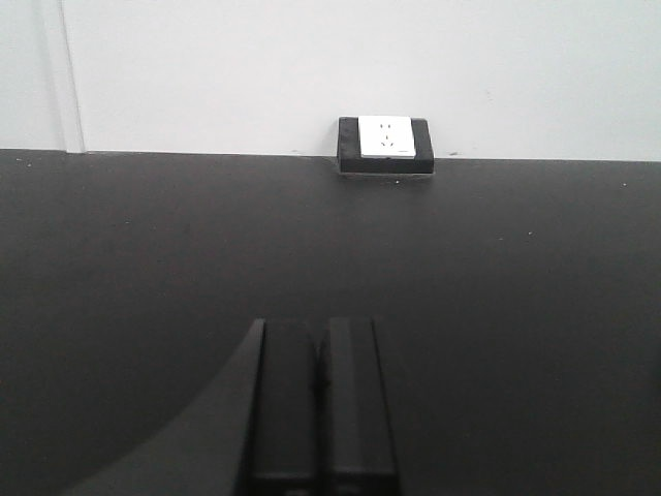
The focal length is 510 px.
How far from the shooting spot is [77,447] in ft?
1.003

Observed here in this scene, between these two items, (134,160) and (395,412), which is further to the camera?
(134,160)

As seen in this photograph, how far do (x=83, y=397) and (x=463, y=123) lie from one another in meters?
0.710

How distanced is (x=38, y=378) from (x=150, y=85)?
57.5cm

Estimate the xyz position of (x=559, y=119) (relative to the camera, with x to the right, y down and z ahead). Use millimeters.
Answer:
(402, -177, 856)

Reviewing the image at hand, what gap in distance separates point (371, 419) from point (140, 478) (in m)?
0.037

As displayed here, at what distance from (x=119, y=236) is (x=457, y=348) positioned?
37.8 centimetres

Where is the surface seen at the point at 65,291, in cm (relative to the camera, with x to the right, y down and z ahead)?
(-22.5, 5.9, 46.0)

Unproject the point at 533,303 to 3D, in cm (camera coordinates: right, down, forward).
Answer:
(19.7, 7.1, 46.8)

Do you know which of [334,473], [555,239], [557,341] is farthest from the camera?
[555,239]

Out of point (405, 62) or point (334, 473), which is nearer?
point (334, 473)

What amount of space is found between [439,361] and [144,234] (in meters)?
0.353

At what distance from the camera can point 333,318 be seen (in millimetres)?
436

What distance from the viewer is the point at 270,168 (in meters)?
0.792

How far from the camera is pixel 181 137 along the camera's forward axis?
855 mm

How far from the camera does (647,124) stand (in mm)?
863

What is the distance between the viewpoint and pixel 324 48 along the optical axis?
0.804 meters

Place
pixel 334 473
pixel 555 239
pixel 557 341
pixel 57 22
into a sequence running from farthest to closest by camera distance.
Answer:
pixel 57 22
pixel 555 239
pixel 557 341
pixel 334 473

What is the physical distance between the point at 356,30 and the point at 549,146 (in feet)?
1.257

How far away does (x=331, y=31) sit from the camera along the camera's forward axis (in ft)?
2.604

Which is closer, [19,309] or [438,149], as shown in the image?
[19,309]

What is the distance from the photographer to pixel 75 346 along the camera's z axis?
39.0 centimetres

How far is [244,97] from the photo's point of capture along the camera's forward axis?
0.831 m
